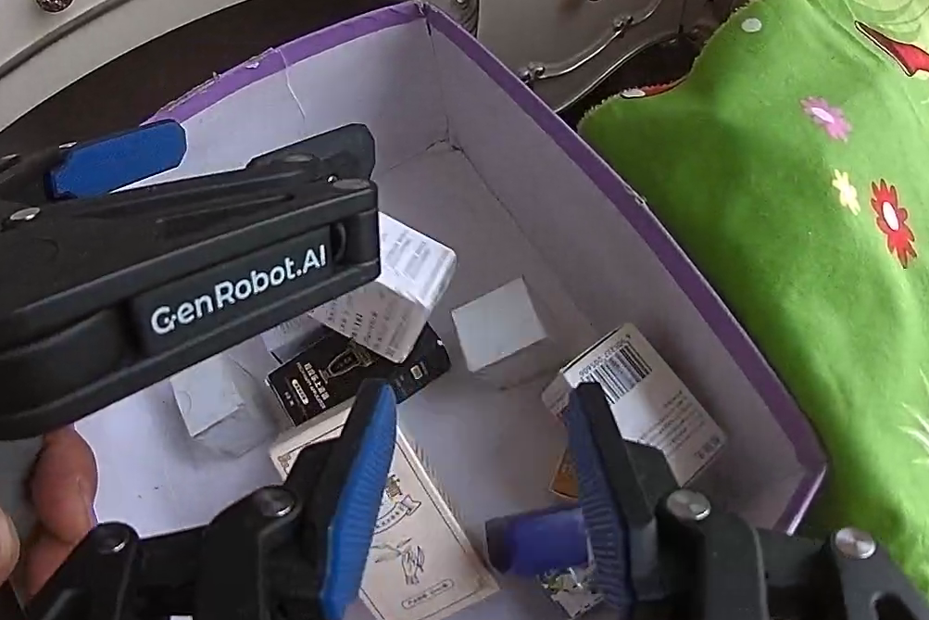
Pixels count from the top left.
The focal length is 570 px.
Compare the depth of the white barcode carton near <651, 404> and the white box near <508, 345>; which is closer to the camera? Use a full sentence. The nearer to the camera, of the white barcode carton near <651, 404> and the white box near <508, 345>, is the white barcode carton.
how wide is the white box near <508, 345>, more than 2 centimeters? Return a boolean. true
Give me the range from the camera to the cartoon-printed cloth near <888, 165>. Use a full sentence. Relative to the camera, the cartoon-printed cloth near <888, 165> sits at a depth of 20 centimeters.
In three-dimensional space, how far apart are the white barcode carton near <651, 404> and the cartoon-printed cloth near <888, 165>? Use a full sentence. A straight line from the white barcode carton near <651, 404> to the cartoon-printed cloth near <888, 165> would be 14 centimeters long.
